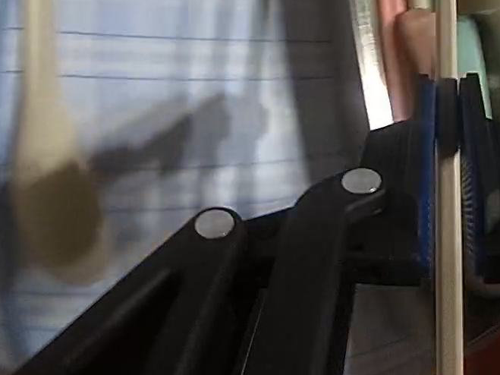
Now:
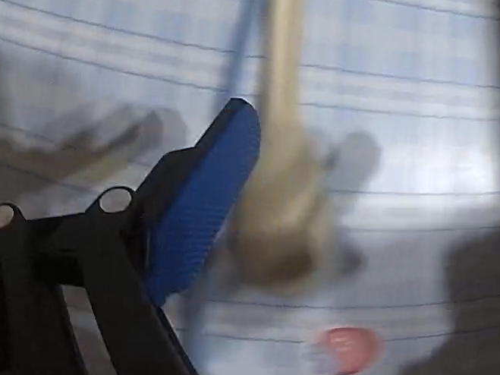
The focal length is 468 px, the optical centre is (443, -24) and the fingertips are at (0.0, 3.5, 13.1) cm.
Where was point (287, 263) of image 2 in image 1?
[51, 251]
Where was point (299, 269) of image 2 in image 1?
[70, 255]
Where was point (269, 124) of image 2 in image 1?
[26, 101]
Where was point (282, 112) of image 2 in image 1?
[37, 88]
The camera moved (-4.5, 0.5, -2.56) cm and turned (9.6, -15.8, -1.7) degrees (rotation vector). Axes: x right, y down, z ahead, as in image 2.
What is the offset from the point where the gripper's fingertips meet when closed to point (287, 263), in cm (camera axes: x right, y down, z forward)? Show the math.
Match in image 1: (51, 251)
Lens distortion: too large to triangulate
Depth ≈ 13.6 cm
Right of the camera ≈ -5.5 cm
Down from the camera ≈ 10.2 cm
Offset = (right, down, depth) − fingertips = (-5.5, 10.2, 13.6) − (0.0, 3.5, 13.1) = (-5.5, 6.7, 0.5) cm
Between the fingers? no
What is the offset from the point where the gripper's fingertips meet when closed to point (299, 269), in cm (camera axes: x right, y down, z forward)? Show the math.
Match in image 1: (70, 255)
Lens distortion: too large to triangulate
Depth ≈ 13.9 cm
Right of the camera ≈ -5.2 cm
Down from the camera ≈ 10.6 cm
Offset = (right, down, depth) − fingertips = (-5.2, 10.6, 13.9) − (0.0, 3.5, 13.1) = (-5.2, 7.1, 0.8) cm
Between the fingers? no
